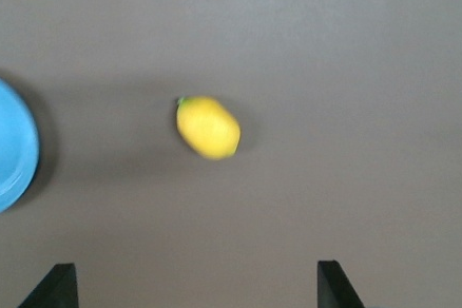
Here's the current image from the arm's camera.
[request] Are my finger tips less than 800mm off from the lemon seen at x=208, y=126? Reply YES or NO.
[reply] YES.
